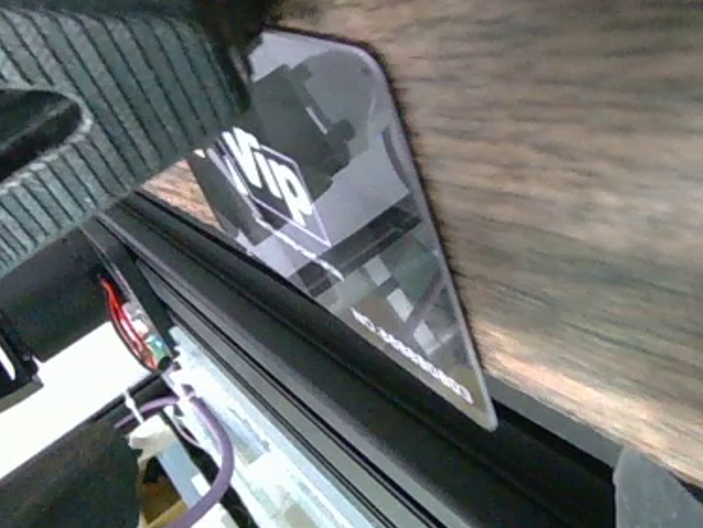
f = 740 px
How far back from the lens is pixel column 42, row 361?
1: 42.9 centimeters 2: 81.1 centimeters
-> 1: 42.9 centimeters
How far back from the lens is pixel column 431, row 277?
1: 0.9 centimeters 2: 8.4 centimeters 3: 1.9 centimeters 4: 4.0 centimeters
-> 2: 8.4 centimeters
How far back from the lens is pixel column 126, row 232?
1: 12.4 centimeters 2: 33.7 centimeters 3: 55.6 centimeters 4: 20.5 centimeters
-> 2: 33.7 centimeters
How far back from the lens is pixel column 455, row 203?
1: 7.1 centimeters 2: 3.9 centimeters
-> 1: 7.1 centimeters
